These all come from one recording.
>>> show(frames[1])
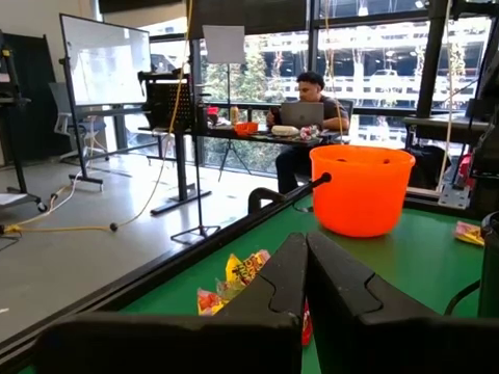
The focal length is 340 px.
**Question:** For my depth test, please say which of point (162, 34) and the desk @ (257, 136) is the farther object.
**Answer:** Farther: point (162, 34)

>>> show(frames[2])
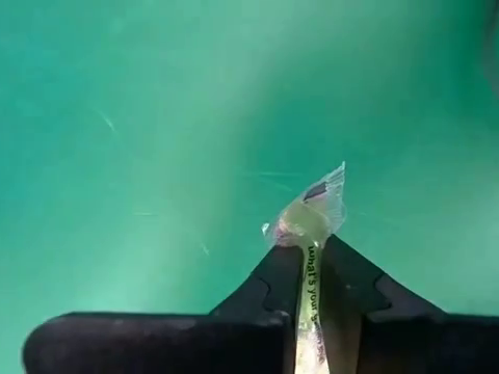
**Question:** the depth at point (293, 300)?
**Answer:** It's roughly 6 centimeters from the lens.

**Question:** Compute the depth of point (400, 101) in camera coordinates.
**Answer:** The camera is 16 centimeters from point (400, 101).

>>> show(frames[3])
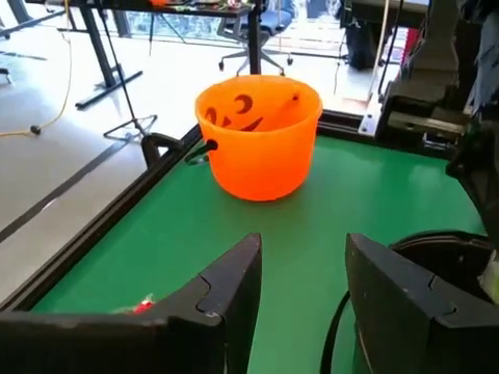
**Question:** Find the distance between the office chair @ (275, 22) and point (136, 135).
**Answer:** Best guess: 117 centimeters.

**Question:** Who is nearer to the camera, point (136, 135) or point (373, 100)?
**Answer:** Point (373, 100) is the nearer one.

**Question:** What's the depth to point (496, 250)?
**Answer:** Maybe 19 centimeters.

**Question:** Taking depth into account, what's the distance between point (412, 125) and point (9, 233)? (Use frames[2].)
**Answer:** About 21 centimeters, straight-line.

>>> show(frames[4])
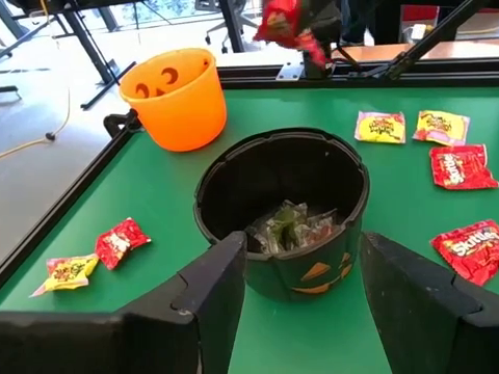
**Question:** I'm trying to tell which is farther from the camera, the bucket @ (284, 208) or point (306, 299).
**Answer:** The bucket @ (284, 208) is the farther one.

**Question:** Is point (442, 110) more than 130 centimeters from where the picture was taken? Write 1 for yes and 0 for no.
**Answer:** 0

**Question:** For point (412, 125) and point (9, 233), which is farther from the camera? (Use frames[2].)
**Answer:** Point (9, 233), I'd say.

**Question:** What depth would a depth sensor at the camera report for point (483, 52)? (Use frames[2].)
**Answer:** About 15 centimeters.

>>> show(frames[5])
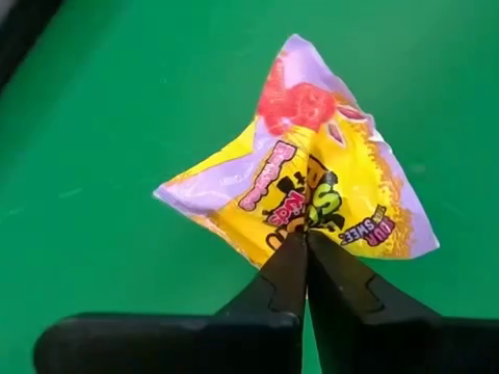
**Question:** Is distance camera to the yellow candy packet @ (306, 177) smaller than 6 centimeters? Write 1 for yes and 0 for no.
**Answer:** 0

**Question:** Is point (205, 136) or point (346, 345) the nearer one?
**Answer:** Should be point (346, 345).

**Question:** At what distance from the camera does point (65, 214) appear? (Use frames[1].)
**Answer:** It's about 286 centimeters away.

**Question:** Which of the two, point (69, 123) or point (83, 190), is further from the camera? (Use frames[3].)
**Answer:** Point (69, 123), I'd say.

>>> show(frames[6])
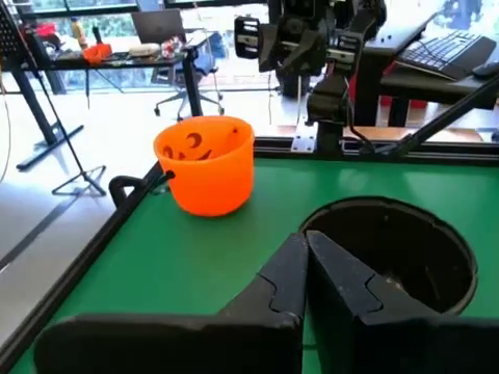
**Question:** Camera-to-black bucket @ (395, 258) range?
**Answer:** That's 43 centimeters.

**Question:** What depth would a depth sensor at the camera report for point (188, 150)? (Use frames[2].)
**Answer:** Close to 17 centimeters.

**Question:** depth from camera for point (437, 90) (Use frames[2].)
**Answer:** Maybe 15 centimeters.

